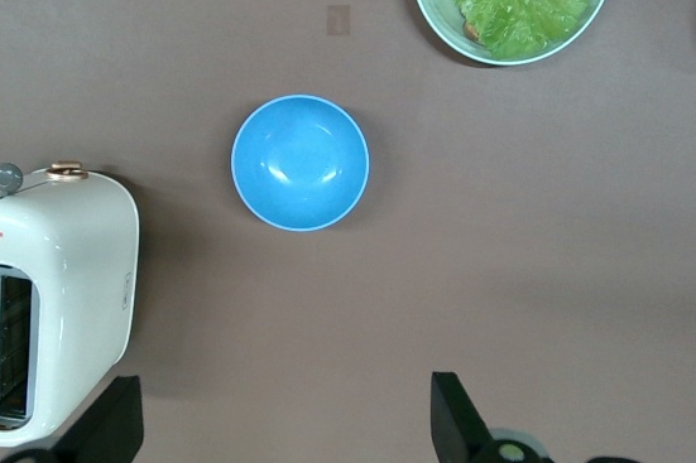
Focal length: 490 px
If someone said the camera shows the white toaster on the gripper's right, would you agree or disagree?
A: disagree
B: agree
A
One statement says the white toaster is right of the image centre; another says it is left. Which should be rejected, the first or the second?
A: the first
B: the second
A
